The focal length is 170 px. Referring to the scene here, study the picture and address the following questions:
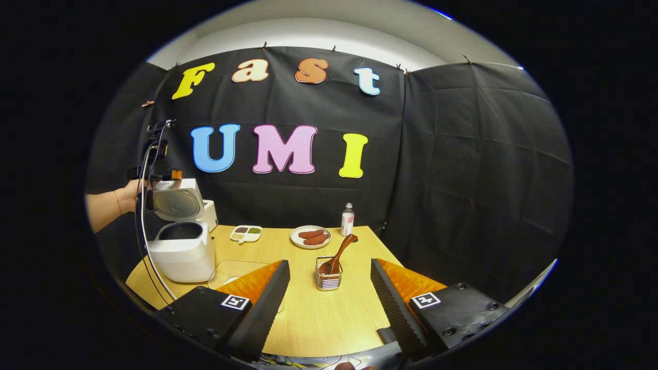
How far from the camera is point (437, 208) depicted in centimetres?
78.5

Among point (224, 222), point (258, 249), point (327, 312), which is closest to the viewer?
point (327, 312)

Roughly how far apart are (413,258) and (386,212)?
42.3 cm

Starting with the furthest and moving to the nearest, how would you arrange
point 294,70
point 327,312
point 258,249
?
point 294,70, point 258,249, point 327,312

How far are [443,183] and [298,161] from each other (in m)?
0.828

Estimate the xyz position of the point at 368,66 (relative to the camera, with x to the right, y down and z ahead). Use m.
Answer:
(0.274, -0.980, 0.828)

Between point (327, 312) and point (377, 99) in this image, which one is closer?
point (327, 312)

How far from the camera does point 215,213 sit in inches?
30.12

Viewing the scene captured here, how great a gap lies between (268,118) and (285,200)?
0.544 m

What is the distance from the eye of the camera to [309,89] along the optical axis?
0.799 m

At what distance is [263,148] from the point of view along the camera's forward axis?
0.832 metres

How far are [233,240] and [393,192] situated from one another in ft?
3.371

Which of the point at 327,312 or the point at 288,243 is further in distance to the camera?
the point at 288,243

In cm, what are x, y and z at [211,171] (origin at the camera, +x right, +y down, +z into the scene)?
(-69.8, -11.3, 77.9)

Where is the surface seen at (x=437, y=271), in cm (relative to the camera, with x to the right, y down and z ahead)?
(64.7, 56.4, 70.7)

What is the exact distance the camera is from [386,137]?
3.199ft

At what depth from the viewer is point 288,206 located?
3.089 feet

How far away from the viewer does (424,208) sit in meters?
0.860

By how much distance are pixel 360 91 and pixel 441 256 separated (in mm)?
1241

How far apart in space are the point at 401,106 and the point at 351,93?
15.02 inches

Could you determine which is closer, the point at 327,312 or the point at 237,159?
the point at 327,312

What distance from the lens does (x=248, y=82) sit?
69.5cm

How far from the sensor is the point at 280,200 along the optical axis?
924 mm
